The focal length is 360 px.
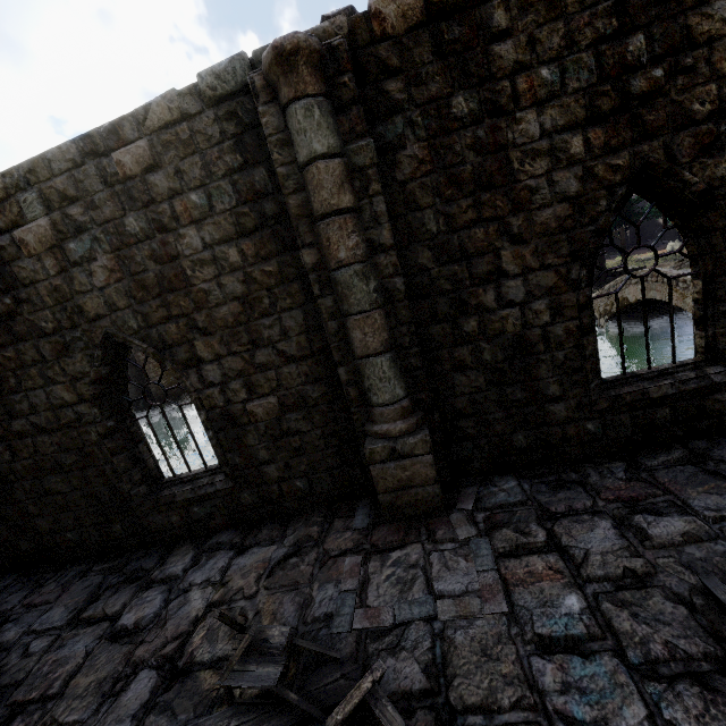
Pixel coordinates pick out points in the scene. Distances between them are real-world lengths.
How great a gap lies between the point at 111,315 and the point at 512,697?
23.4ft

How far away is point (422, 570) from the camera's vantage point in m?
4.76

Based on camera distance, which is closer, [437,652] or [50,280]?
[437,652]

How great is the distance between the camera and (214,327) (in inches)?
232

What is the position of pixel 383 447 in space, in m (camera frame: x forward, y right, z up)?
(5.45, 0.32, -1.27)

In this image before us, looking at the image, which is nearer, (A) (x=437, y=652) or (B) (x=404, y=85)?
(A) (x=437, y=652)

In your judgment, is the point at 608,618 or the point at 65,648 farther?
the point at 65,648

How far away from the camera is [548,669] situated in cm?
334

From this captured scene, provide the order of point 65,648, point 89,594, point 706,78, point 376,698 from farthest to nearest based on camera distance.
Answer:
point 89,594 → point 65,648 → point 706,78 → point 376,698

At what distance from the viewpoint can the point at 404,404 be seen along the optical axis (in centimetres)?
545

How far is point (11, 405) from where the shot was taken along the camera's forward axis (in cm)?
667

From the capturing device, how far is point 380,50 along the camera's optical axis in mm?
4641

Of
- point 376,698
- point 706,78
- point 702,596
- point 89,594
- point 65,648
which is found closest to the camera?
point 376,698

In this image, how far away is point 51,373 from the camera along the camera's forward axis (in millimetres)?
6379

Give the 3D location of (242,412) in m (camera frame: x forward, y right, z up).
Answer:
(6.30, -2.10, -0.86)

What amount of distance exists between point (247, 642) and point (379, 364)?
137 inches

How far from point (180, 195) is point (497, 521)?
6616 millimetres

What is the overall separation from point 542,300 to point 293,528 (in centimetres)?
558

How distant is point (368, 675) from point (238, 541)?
13.9 feet

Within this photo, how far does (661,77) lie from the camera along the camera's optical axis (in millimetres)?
4500

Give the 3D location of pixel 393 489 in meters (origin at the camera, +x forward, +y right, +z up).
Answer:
(5.60, 0.46, -1.95)

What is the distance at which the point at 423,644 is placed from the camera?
3.86 metres

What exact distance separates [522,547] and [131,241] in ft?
23.3
